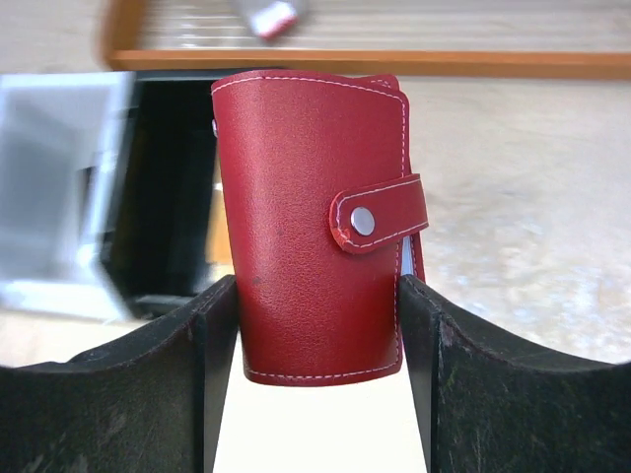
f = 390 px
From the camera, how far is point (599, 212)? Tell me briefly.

Roughly 27.4cm.

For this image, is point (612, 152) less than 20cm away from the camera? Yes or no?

No.

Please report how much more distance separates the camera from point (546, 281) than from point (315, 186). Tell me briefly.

About 15.7cm.

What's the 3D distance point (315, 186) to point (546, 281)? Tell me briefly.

Best guess: 23.0cm.

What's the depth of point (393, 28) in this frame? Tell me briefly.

Estimated at 32.9cm.

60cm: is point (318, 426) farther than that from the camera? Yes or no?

No.

